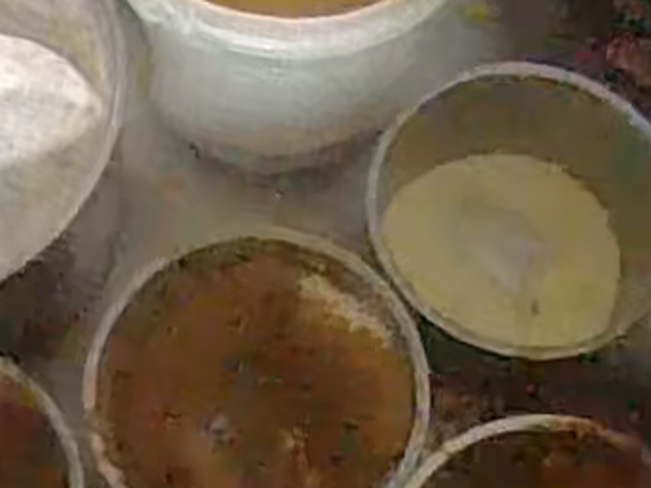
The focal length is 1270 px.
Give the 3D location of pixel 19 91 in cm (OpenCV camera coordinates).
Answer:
(-17.3, -8.6, 71.7)

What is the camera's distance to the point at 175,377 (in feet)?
2.025

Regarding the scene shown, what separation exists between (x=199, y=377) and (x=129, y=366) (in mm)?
35

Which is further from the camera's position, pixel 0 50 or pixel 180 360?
pixel 0 50

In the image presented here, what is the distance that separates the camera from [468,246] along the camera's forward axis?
0.739 metres

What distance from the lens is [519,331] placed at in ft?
2.247

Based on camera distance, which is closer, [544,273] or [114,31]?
[114,31]

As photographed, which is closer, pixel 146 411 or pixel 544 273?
pixel 146 411

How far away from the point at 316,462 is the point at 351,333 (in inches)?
2.56

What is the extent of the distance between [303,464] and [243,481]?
0.031 meters

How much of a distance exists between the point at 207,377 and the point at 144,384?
0.030 metres

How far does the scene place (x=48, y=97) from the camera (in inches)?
28.21

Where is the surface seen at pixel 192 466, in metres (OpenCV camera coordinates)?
(-0.065, 0.109, 0.620)

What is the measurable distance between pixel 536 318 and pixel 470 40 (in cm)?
18.5

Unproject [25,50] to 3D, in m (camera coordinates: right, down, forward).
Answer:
(-0.171, -0.111, 0.722)

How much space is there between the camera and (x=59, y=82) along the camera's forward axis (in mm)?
717

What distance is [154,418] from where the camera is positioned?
61.6 cm

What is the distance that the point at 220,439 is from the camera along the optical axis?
62.1 cm

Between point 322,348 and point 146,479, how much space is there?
0.106 m

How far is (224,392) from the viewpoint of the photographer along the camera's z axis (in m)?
0.621

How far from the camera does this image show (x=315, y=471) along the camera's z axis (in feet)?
2.037
